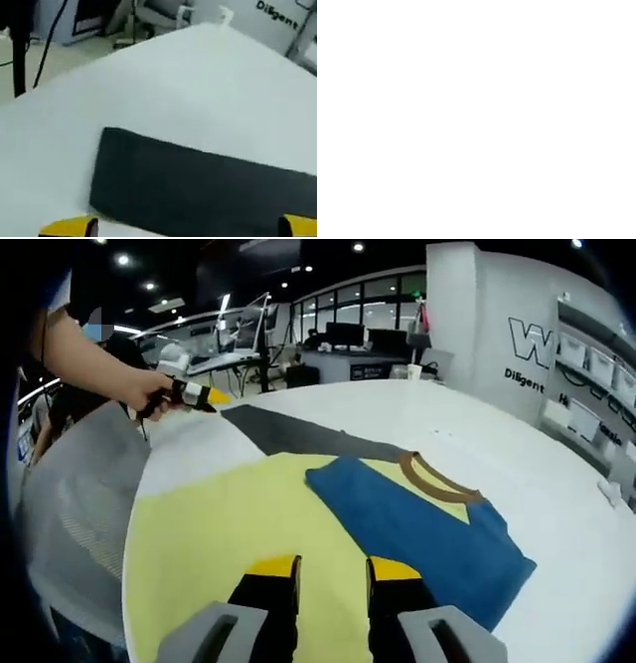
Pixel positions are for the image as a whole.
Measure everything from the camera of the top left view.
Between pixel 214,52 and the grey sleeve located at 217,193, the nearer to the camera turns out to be the grey sleeve located at 217,193.
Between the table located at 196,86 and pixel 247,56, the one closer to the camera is the table located at 196,86.
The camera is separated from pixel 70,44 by 1.943 m.
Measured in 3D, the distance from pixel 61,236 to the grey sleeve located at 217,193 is 0.145 m.
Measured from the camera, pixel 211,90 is 0.347 m away.
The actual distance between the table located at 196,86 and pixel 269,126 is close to 0.129 m.
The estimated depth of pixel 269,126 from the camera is 0.319 m.
